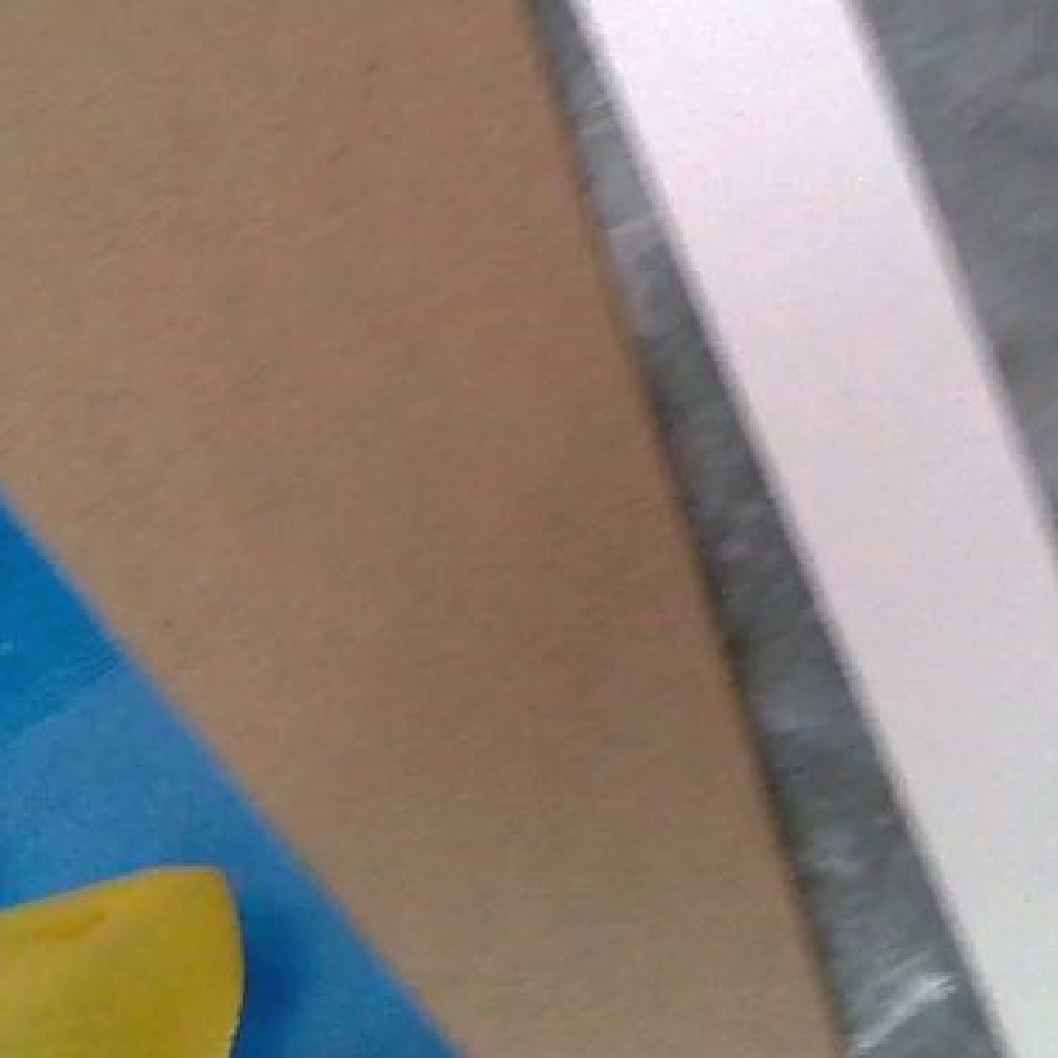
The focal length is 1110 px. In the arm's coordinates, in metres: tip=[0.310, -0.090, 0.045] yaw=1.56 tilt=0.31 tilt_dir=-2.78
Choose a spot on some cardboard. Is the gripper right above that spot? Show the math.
Cardboard: at (173, 145)
Going straight down, the gripper lands at: (723, 785)
Offset right in the picture ≈ -0.058 m
Offset up in the picture ≈ 0.069 m
Picture right, in the arm's axes = (cos(yaw), sin(yaw)) = (cos(1.56), sin(1.56)) = (0.011, 1.000)
Picture up, in the arm's axes = (-sin(yaw), cos(yaw)) = (-1.000, 0.011)
Move = offset right × picture right + offset up × picture up = -0.058 × (0.011, 1.000) + 0.069 × (-1.000, 0.011) = (-0.070, -0.057) m
Target = tip + move = (0.310, -0.090) + (-0.070, -0.057) = (0.240, -0.147) m
Length of the move = √((-0.070)² + (-0.057)²) = 0.090 m
Lined up (within 0.02 m)? 0.090 ≥ 0.02, so no
